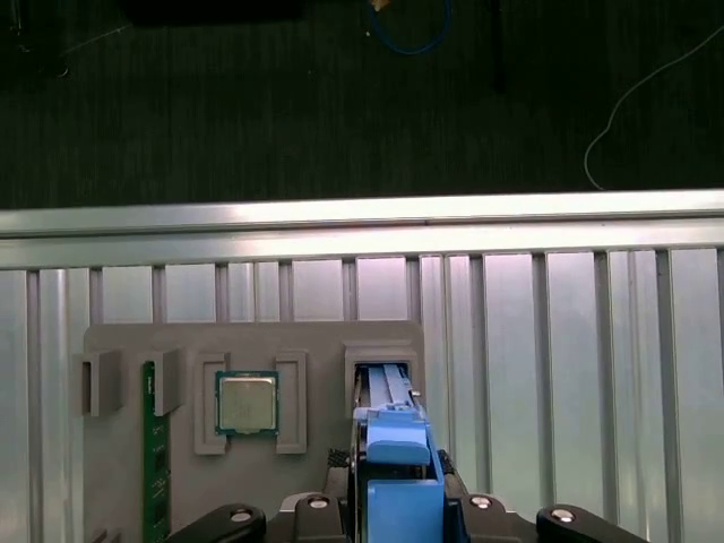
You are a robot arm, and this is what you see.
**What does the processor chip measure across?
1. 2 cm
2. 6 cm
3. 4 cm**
3

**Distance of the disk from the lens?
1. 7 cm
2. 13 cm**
2

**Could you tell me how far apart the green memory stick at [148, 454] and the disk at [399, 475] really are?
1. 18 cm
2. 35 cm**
1

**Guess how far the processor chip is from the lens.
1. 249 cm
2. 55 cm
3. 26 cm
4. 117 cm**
3

